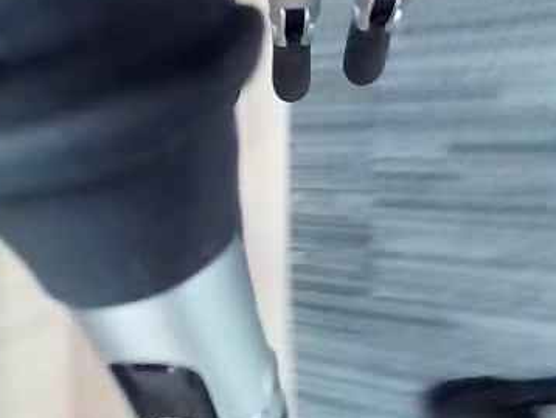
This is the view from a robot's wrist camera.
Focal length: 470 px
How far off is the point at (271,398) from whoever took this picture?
about 12.1 cm

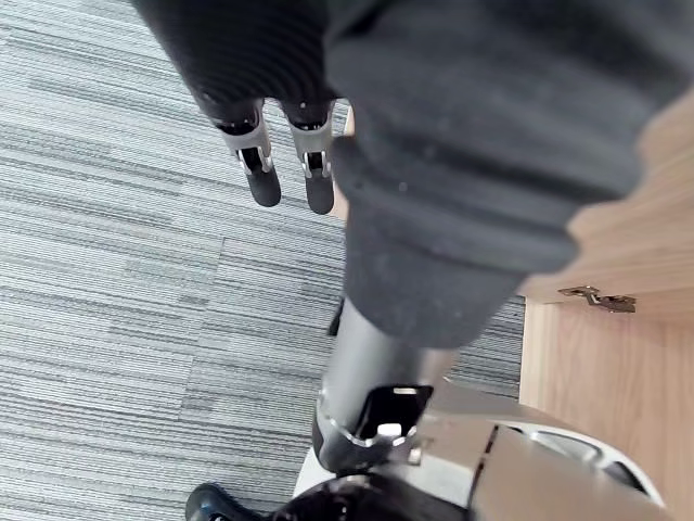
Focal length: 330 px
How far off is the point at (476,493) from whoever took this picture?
about 11.4 cm

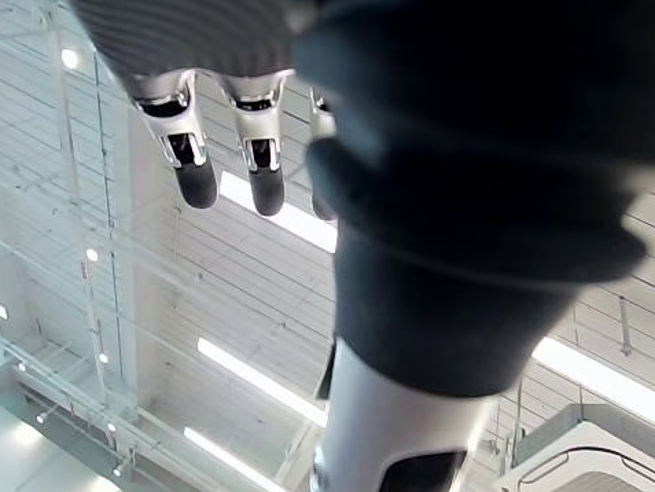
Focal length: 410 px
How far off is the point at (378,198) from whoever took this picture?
about 5.0 cm

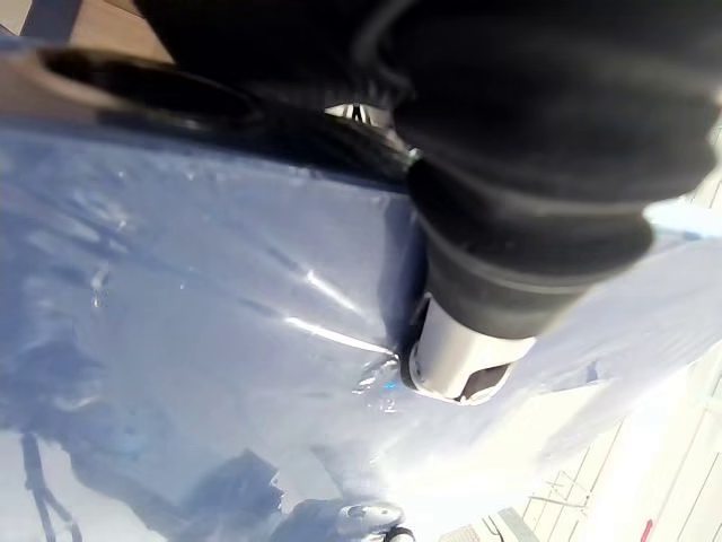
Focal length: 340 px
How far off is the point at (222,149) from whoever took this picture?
about 6.0 cm

